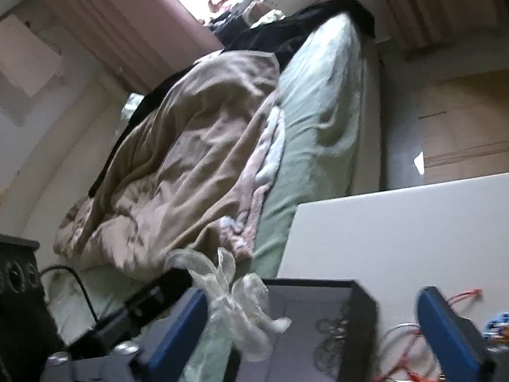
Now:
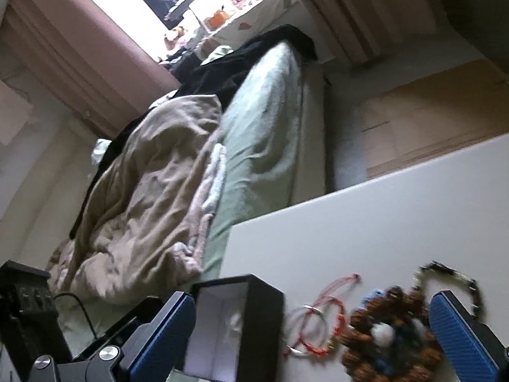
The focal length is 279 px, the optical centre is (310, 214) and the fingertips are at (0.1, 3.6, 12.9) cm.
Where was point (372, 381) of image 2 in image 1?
out of view
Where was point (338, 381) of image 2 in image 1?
out of view
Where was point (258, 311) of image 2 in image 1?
[356, 327]
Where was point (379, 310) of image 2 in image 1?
out of view
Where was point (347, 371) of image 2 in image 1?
out of view
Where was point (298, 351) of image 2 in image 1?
[397, 380]
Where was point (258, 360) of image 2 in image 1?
out of view
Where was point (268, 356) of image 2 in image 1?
out of view
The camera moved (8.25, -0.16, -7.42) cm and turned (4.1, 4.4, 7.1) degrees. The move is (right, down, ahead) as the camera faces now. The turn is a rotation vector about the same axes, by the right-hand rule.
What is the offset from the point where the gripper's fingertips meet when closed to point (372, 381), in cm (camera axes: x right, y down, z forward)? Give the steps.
Same point in image 1: out of view, so can't triangulate
Depth ≈ 18.4 cm
Right of the camera ≈ 4.7 cm
Down from the camera ≈ 12.9 cm
Offset = (right, down, depth) − fingertips = (4.7, 12.9, 18.4) − (0.1, 3.6, 12.9) = (4.6, 9.3, 5.5) cm
Between the fingers? no
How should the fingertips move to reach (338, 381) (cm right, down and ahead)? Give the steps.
Same point in image 1: out of view, so can't triangulate
Depth ≈ 21.7 cm
Right of the camera ≈ 2.5 cm
Down from the camera ≈ 14.9 cm
Offset = (right, down, depth) − fingertips = (2.5, 14.9, 21.7) − (0.1, 3.6, 12.9) = (2.4, 11.3, 8.8) cm
Between the fingers? no
